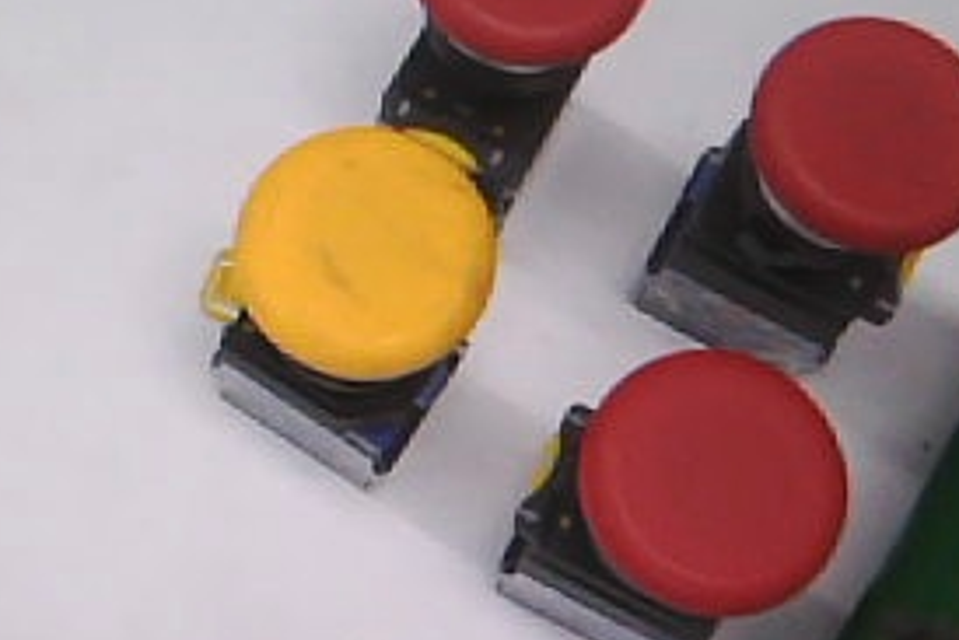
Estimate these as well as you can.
To push the red button located at [715, 487] closer to the yellow button located at [365, 250], which way in the camera image should the gripper shove it, right or left?
[1] right
[2] left
Answer:
2
Measuring in pixels up from the bottom edge of the photo, is the yellow button located at [365, 250] at a lesser height than the red button located at [715, 487]?
[1] no
[2] yes
Answer:
1
Held up as a printed transparency and seen from its printed side, which side of the red button located at [715, 487] would the yellow button located at [365, 250] be on, left or right?
[1] left
[2] right
Answer:
1
